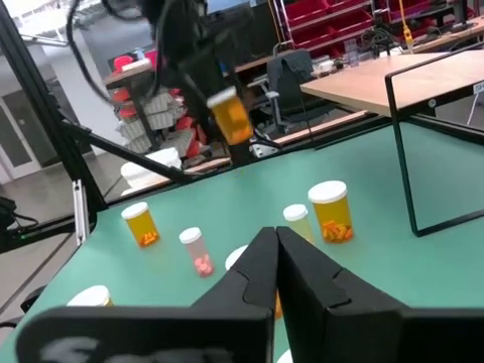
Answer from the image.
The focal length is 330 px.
For horizontal centring in the image, the white cap near (x=327, y=192) has to move to the left.
For the orange medicine bottle near (x=226, y=106) to get to the white cap near (x=327, y=192), it must be dragged across the image to the right.
In this shot, the vertical image direction of the white cap near (x=327, y=192) with respect to the orange medicine bottle near (x=226, y=106) is down.
